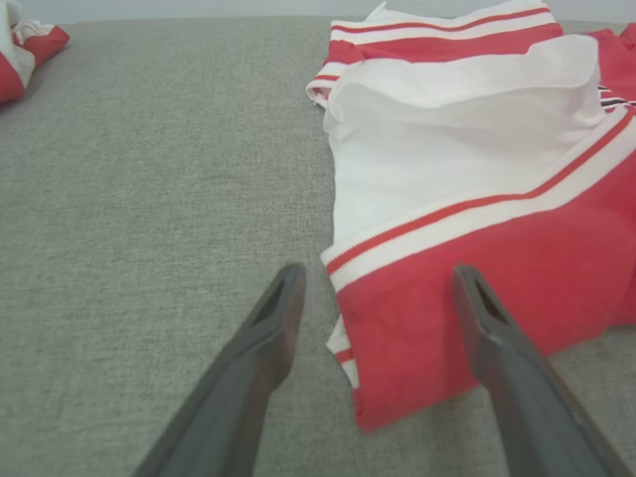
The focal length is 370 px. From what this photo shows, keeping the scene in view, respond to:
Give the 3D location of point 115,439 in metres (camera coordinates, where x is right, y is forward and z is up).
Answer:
(-0.058, 0.113, -0.058)

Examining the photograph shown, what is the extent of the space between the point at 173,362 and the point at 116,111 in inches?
5.94

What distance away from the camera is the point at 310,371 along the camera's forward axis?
0.118 metres

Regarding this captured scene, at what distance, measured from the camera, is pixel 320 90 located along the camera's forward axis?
7.86 inches

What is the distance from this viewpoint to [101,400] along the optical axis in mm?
120

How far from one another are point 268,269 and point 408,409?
0.222 ft

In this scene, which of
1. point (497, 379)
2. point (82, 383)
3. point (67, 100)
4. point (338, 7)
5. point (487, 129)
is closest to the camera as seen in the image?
point (497, 379)

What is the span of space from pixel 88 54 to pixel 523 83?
0.279m

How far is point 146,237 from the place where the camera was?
0.153 meters

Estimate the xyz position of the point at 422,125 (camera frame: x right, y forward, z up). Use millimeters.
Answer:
(41, 143, 45)

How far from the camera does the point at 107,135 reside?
19.6cm

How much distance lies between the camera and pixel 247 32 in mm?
283

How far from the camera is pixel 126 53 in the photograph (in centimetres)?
26.6

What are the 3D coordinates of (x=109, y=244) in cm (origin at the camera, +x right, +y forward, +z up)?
(-7.9, 15.2, -0.2)

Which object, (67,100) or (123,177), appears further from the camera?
(67,100)

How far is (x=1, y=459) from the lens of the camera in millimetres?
113

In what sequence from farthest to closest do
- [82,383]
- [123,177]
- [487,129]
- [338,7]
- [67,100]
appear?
[338,7] > [67,100] > [123,177] > [487,129] > [82,383]

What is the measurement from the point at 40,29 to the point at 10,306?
0.713 feet

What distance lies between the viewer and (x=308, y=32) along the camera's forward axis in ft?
0.912

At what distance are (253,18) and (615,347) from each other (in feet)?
1.094

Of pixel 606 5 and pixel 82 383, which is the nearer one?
pixel 82 383

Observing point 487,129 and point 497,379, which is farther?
point 487,129

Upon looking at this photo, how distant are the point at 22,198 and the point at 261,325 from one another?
5.82 inches
